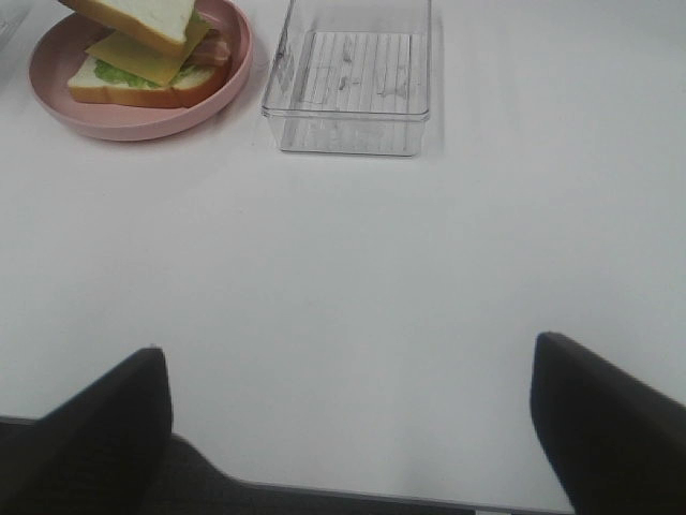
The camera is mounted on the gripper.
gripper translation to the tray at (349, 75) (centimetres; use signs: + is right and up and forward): [1.5, 3.4, 42.9]
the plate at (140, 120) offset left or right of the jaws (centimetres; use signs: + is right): -17.1
